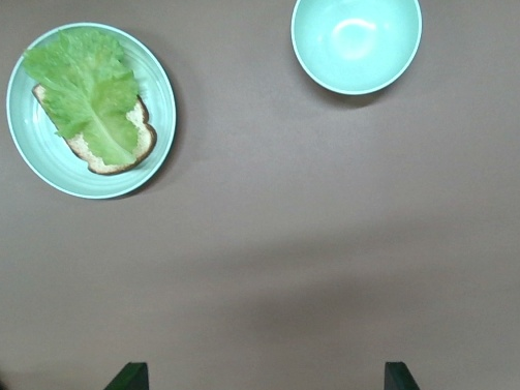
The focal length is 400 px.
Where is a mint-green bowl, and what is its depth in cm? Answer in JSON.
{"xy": [357, 21], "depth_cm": 44.7}
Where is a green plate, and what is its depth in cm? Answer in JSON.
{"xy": [44, 150], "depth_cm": 48.5}
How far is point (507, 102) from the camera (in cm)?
46.8
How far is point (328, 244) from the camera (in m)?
0.50
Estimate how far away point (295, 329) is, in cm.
51.7
